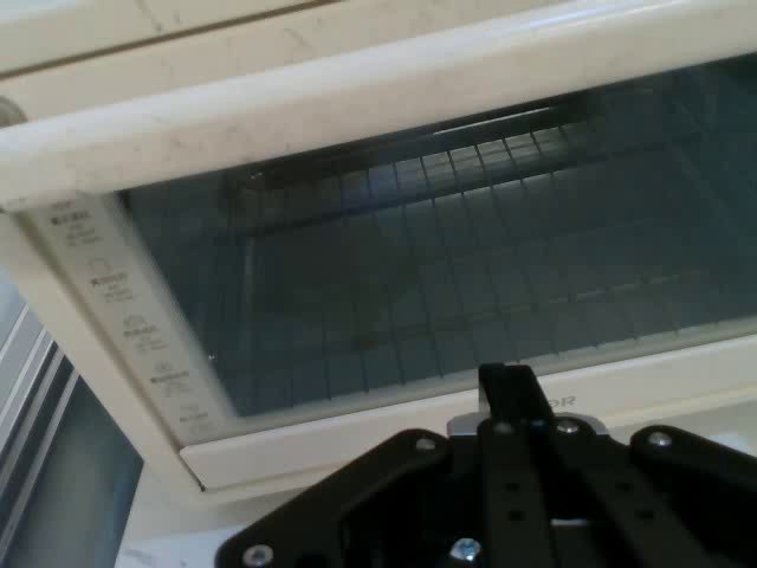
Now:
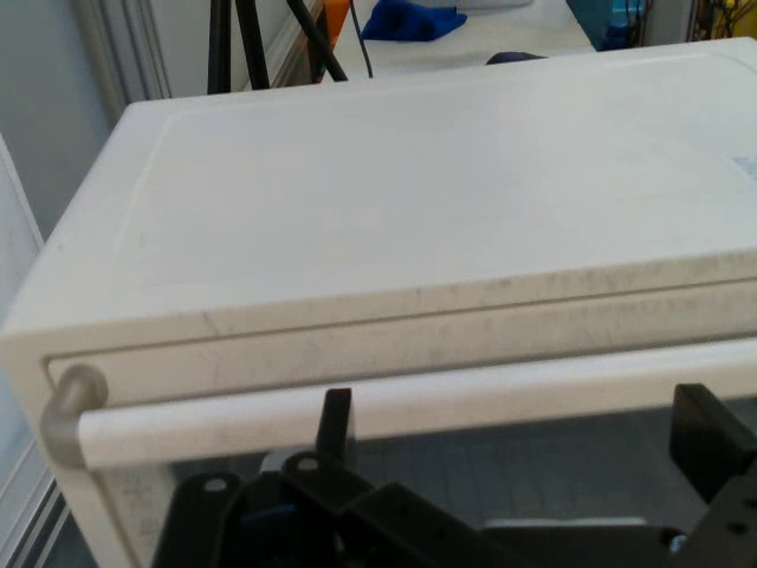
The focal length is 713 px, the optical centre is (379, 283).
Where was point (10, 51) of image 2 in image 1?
out of view
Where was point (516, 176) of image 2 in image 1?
out of view
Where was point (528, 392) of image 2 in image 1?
[611, 31]
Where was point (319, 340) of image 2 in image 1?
[304, 27]
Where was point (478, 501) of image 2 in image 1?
[526, 296]
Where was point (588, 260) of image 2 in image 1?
out of view
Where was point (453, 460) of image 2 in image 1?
[493, 259]
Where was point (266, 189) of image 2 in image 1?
out of view
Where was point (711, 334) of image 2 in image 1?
out of view
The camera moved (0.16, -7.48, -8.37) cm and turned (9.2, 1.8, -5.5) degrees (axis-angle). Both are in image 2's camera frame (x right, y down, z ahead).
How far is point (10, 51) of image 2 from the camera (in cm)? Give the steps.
In image 1: out of view, so can't triangulate
Depth ≈ 83.2 cm
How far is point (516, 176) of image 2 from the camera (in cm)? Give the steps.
In image 1: out of view, so can't triangulate
Depth ≈ 40.7 cm
